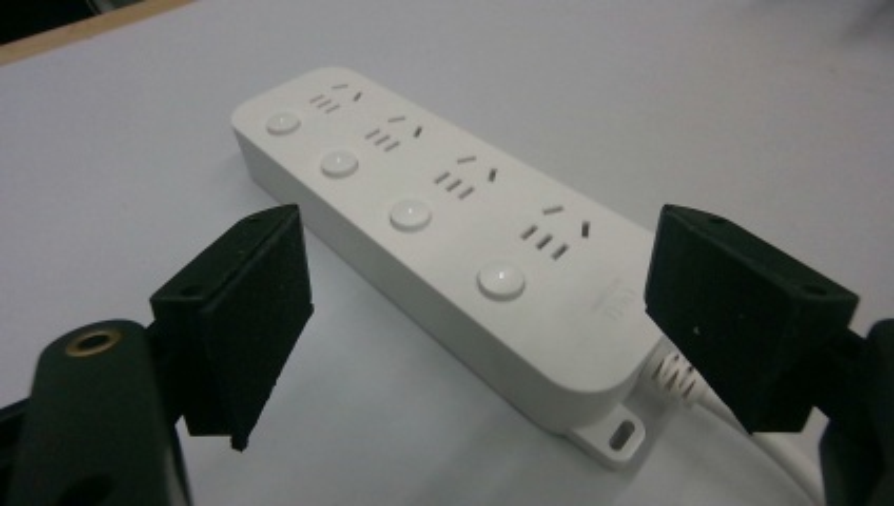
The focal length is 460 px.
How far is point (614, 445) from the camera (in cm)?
13.7
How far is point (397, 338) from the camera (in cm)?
16.8
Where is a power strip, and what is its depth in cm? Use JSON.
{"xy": [443, 222], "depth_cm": 16.2}
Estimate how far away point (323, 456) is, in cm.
14.1
